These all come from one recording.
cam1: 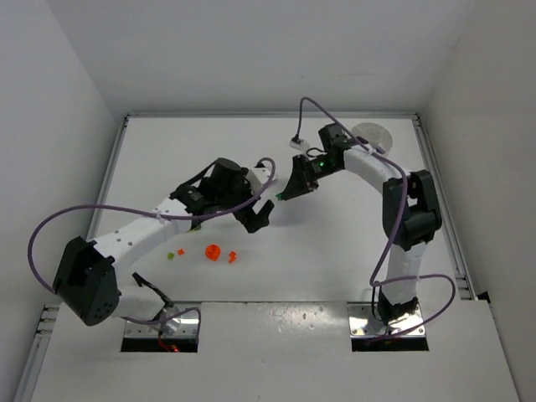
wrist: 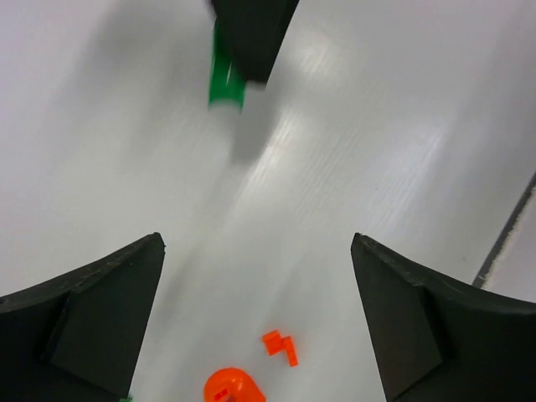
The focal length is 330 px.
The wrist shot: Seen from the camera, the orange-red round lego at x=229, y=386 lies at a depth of 29 centimetres.
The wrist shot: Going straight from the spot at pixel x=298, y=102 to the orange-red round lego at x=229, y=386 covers 26 centimetres.
